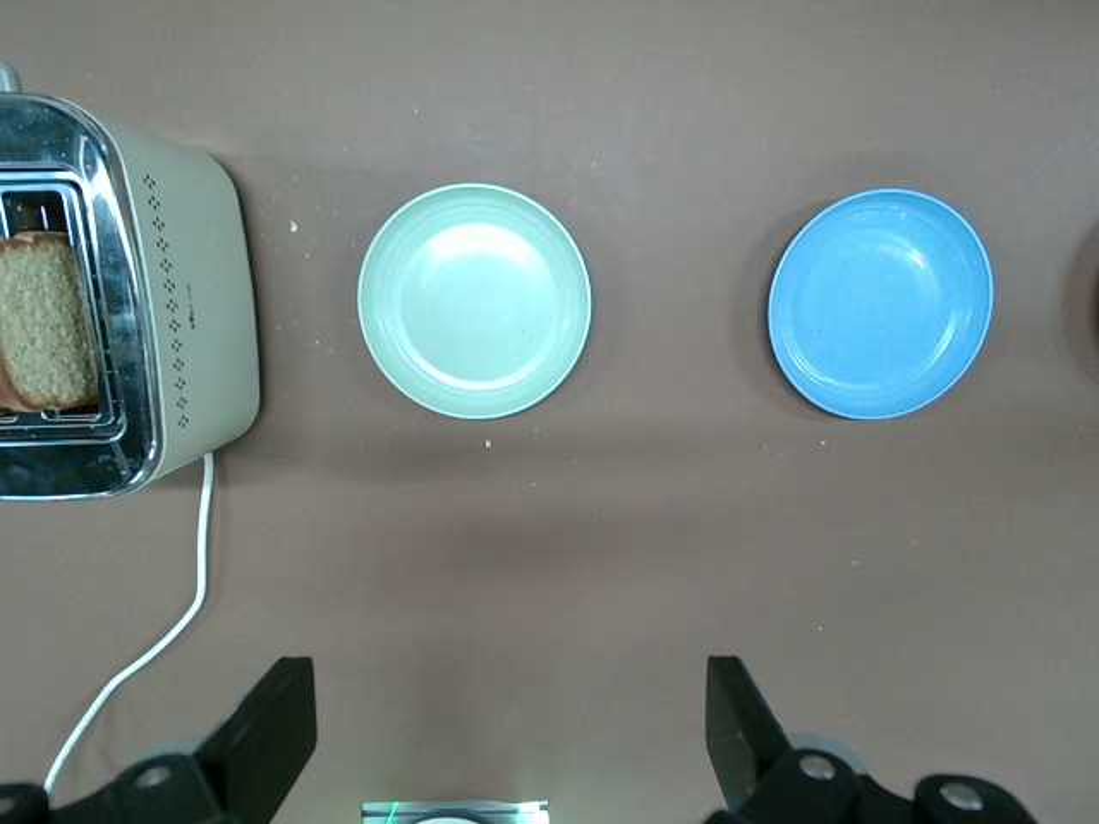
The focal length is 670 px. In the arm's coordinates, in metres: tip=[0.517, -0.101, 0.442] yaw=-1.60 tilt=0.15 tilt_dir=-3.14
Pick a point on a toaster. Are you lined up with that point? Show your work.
Toaster: pixel (146, 206)
Where the gripper would land: (540, 375)
Offset right in the image: about -0.245 m
Offset up in the image: about 0.137 m
Image right, in the arm's axes = (cos(yaw), sin(yaw)) = (cos(-1.60), sin(-1.60)) = (-0.029, -1.000)
Image up, in the arm's axes = (-sin(yaw), cos(yaw)) = (1.000, -0.029)
Move = offset right * image right + offset up * image up = -0.245 * (-0.029, -1.000) + 0.137 * (1.000, -0.029) = (0.144, 0.241) m
Goal = tip + move = (0.517, -0.101) + (0.144, 0.241) = (0.661, 0.140) m
Distance to move = sqrt(0.144^2 + 0.241^2) = 0.281 m
Lined up (within 0.02 m)? 0.281 >= 0.02, so no
